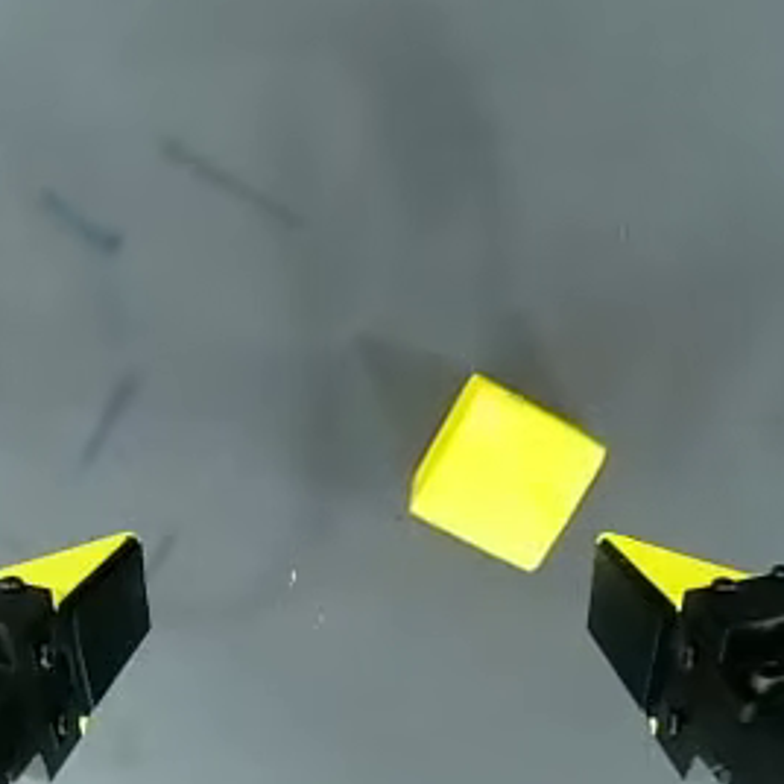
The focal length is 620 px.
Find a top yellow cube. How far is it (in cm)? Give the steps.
Position in the image: (504, 478)
Edge pixels: (468, 539), (541, 409)
Size in pixels = sqrt((541 - 468)^2 + (539 - 409)^2) = 149 px
Real size: about 3.0 cm
Depth = focal length * real size / size in pixels = 620 * 3.0 / 149 = 12.5 cm
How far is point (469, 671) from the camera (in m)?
0.15
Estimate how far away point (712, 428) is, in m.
0.14
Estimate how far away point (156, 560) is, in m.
0.16
